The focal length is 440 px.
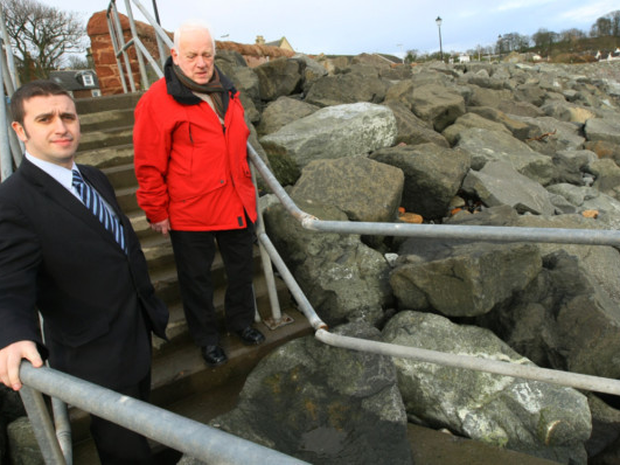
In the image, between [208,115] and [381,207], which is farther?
[381,207]

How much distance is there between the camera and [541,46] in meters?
63.2

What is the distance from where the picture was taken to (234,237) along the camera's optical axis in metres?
2.57

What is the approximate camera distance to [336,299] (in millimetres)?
3090

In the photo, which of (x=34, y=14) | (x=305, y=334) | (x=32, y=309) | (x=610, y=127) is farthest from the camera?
(x=34, y=14)

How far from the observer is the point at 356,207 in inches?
140

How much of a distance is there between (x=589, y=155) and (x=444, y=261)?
5937 mm

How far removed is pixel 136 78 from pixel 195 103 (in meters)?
5.95

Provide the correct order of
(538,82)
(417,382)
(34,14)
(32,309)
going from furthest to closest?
(34,14), (538,82), (417,382), (32,309)

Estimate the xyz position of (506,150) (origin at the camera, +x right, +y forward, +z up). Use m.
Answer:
(2.82, 6.21, 1.19)

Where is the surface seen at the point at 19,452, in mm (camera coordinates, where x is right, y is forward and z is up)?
(-1440, 2309, -1095)

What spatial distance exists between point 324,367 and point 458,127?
5461 mm

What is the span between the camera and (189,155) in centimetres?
230

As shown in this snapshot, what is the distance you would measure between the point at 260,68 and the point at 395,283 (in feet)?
19.2

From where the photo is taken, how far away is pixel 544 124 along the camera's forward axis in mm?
8807

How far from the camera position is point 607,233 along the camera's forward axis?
48.6 inches

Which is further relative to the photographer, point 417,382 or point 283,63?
point 283,63

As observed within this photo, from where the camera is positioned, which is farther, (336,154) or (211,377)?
(336,154)

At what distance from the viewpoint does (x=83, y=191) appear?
65.4 inches

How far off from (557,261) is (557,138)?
616 cm

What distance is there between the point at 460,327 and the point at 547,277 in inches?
34.6

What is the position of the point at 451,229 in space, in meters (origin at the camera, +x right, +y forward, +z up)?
(0.47, 1.43, 0.01)

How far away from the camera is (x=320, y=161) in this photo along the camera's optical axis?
392 centimetres
